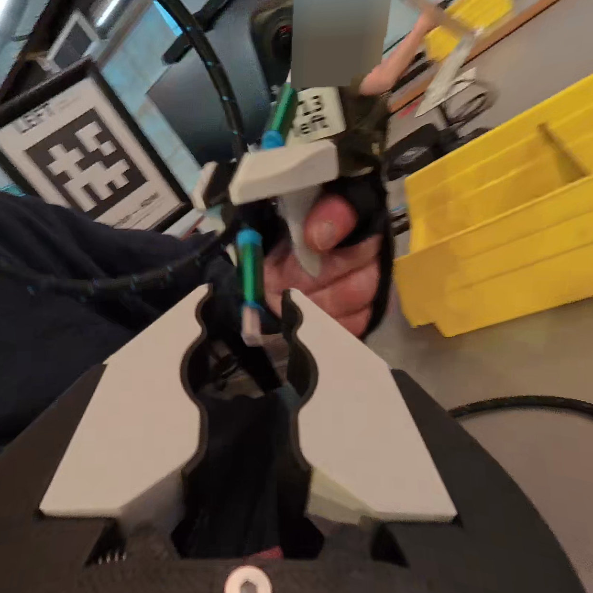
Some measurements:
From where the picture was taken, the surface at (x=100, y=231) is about 0.396 m away.
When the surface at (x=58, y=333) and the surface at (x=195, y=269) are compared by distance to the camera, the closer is the surface at (x=58, y=333).
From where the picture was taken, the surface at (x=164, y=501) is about 0.062 m away.
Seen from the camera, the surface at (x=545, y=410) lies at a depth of 0.276 m.
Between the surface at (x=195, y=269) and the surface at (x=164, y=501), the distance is 0.376 m.
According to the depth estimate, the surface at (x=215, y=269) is 0.422 m from the camera.
